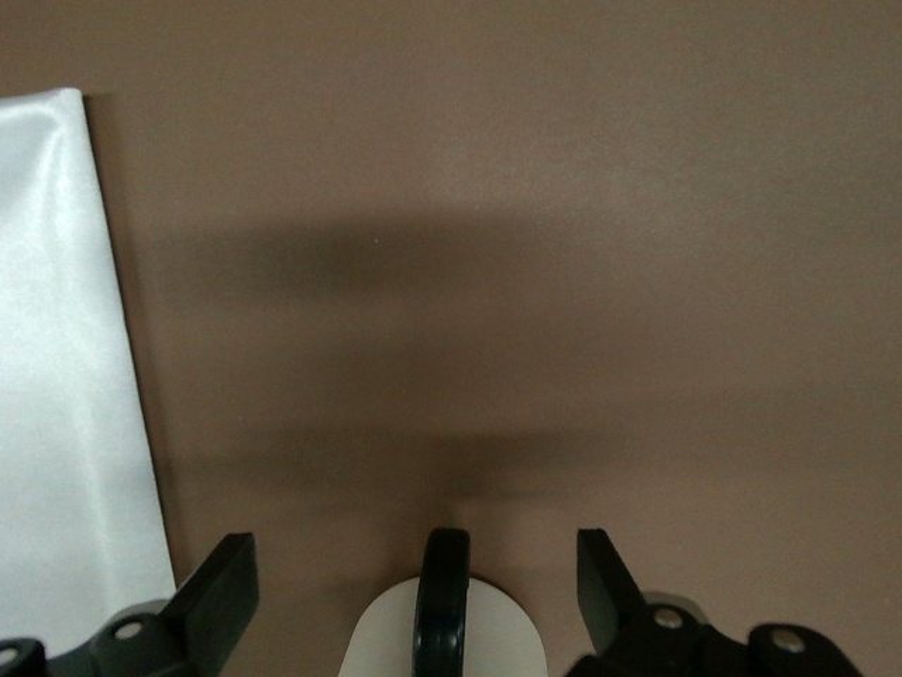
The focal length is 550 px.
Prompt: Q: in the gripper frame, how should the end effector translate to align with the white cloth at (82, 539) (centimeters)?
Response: Left: 16.4 centimetres, then down: 4.4 centimetres

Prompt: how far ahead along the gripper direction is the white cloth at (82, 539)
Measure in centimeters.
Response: About 8.8 centimetres

